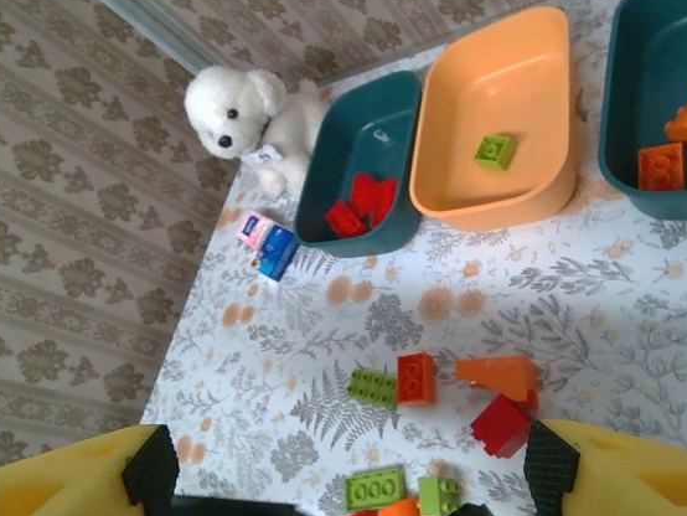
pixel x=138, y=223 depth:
85.9 cm.
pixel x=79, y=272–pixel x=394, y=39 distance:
63.3 cm.
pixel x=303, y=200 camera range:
64.0 cm.
